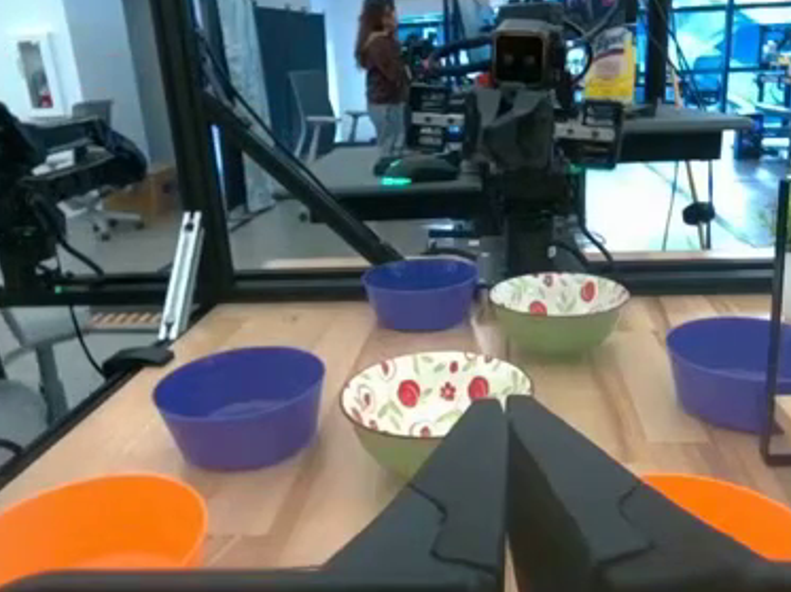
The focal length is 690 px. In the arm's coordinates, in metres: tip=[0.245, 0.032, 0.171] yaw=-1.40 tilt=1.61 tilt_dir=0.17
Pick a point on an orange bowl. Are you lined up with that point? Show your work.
Orange bowl: pixel (113, 523)
Going straight down, the gripper lands: below the picture
Gap right in the picture ≈ -0.189 m
Gap up in the picture ≈ 0.208 m
Picture right, in the arm's axes = (cos(yaw), sin(yaw)) = (cos(-1.40), sin(-1.40)) = (0.170, -0.985)
Picture up, in the arm's axes = (-sin(yaw), cos(yaw)) = (0.985, 0.170)
Move = gap right × picture right + gap up × picture up = -0.189 × (0.170, -0.985) + 0.208 × (0.985, 0.170) = (0.173, 0.222) m
New position = tip + move = (0.245, 0.032) + (0.173, 0.222) = (0.418, 0.254) m
Length of the move = √(0.173² + 0.222²) = 0.281 m
Lined up (within 0.02 m)? 0.281 ≥ 0.02, so no
